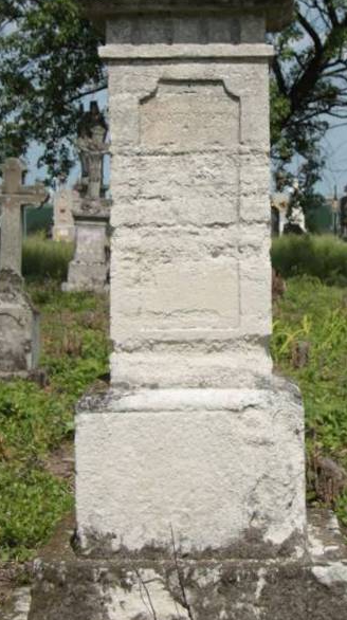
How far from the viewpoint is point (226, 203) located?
3.84 meters

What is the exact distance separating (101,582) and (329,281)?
45.5 ft

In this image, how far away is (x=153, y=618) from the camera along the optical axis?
3789mm

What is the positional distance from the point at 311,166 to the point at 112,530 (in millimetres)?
17504

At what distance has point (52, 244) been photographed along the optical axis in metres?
21.8

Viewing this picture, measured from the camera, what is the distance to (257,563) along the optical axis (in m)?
3.79

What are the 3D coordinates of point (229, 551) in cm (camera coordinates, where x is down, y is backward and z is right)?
(85, -386, 20)

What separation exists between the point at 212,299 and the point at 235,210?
34 centimetres

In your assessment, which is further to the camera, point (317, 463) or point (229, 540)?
point (317, 463)

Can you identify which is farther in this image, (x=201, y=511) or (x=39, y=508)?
(x=39, y=508)

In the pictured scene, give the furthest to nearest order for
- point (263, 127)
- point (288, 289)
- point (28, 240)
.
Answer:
point (28, 240) > point (288, 289) > point (263, 127)

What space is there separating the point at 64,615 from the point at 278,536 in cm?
79

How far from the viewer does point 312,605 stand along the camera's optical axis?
3.75 metres

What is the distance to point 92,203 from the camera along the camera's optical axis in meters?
17.7

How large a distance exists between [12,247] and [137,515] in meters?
8.80

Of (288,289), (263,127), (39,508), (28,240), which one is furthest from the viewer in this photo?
(28,240)

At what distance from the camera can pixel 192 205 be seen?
3.84 metres

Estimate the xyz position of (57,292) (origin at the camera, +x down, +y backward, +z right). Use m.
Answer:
(-0.28, -16.79, -1.80)

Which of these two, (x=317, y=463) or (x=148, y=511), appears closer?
(x=148, y=511)

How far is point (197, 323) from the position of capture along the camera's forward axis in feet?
12.8

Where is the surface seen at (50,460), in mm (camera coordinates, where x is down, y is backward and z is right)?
(981, -7189, -805)

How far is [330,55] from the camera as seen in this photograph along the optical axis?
18154mm

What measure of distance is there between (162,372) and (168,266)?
1.27 feet
